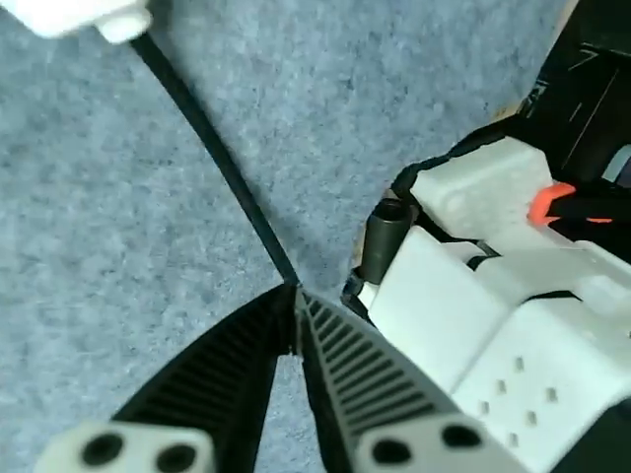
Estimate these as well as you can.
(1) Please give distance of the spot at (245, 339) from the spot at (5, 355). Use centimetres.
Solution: 9.0 cm
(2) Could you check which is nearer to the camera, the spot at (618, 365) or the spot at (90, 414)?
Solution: The spot at (618, 365)
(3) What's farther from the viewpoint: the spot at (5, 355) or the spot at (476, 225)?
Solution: The spot at (476, 225)
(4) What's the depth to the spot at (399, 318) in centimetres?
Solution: 17.1 cm
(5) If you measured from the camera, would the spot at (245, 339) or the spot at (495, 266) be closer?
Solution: The spot at (245, 339)
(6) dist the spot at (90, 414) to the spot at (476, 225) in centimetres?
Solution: 17.1 cm
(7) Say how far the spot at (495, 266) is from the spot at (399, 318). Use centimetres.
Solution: 4.0 cm
